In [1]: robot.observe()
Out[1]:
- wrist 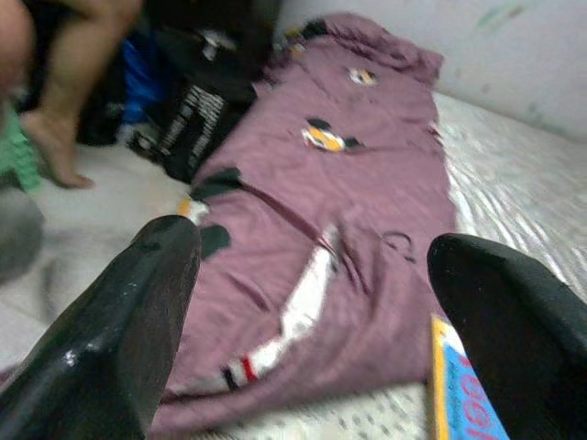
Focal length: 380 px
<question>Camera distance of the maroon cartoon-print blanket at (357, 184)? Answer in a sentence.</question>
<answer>In camera coordinates, the maroon cartoon-print blanket at (357, 184) has a depth of 65.6 cm.</answer>
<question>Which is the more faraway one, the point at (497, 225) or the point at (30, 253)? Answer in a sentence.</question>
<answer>In this photo, of the point at (497, 225) and the point at (30, 253), the more distant one is the point at (30, 253).</answer>
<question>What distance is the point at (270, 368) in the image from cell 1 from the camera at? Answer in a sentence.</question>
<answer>The estimated depth of the point at (270, 368) in the image from cell 1 from the camera is 29.1 cm.</answer>
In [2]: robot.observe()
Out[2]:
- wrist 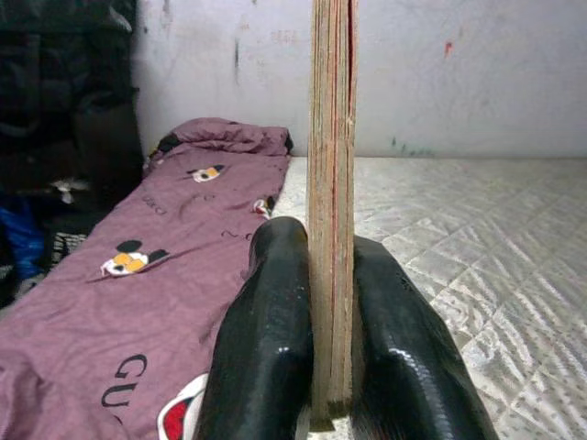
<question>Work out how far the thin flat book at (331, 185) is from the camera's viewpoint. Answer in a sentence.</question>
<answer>From the look of it, the thin flat book at (331, 185) is 7.3 cm from the camera.</answer>
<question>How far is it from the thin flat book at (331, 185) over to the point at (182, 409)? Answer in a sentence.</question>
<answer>A straight line from the thin flat book at (331, 185) to the point at (182, 409) would be 50.2 cm long.</answer>
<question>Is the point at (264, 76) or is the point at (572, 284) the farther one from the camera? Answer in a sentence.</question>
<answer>When the point at (264, 76) and the point at (572, 284) are compared by camera distance, the farther is the point at (264, 76).</answer>
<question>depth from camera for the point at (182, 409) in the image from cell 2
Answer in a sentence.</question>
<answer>From where the picture was taken, the point at (182, 409) in the image from cell 2 is about 47.7 cm away.</answer>
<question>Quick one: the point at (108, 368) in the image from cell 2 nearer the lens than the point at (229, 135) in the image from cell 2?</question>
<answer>yes</answer>
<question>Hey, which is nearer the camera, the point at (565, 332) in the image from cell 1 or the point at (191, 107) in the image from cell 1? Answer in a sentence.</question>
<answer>Looking at the point at (565, 332) in the image from cell 1 and the point at (191, 107) in the image from cell 1, what sits nearer the lens is the point at (565, 332) in the image from cell 1.</answer>
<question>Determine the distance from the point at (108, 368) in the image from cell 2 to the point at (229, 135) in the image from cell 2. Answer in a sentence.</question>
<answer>The distance of the point at (108, 368) in the image from cell 2 from the point at (229, 135) in the image from cell 2 is about 97.5 cm.</answer>
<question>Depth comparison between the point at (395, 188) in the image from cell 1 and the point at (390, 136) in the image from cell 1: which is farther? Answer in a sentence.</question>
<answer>For the point at (395, 188) in the image from cell 1 versus the point at (390, 136) in the image from cell 1, the deeper object is the point at (390, 136) in the image from cell 1.</answer>
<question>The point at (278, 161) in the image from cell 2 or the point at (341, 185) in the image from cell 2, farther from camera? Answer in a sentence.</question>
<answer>Measured from the camera, the farther of the point at (278, 161) in the image from cell 2 and the point at (341, 185) in the image from cell 2 is the point at (278, 161) in the image from cell 2.</answer>
